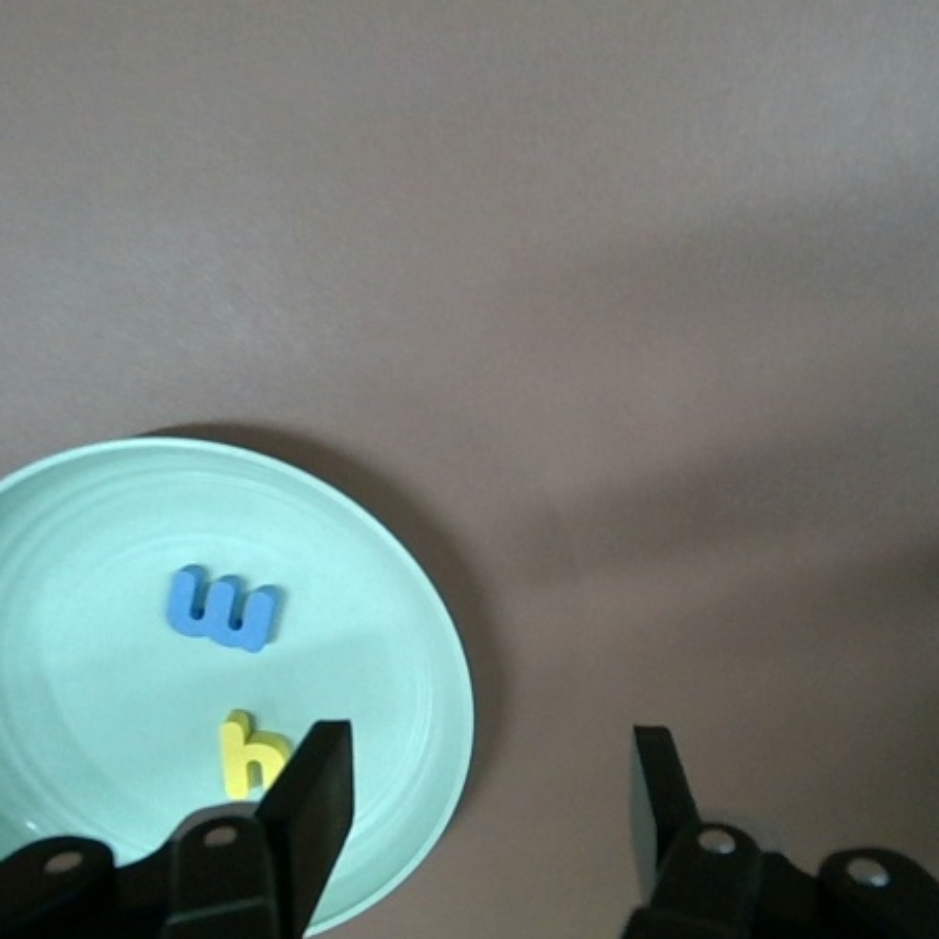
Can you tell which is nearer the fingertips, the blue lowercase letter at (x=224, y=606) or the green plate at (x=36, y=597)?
The blue lowercase letter
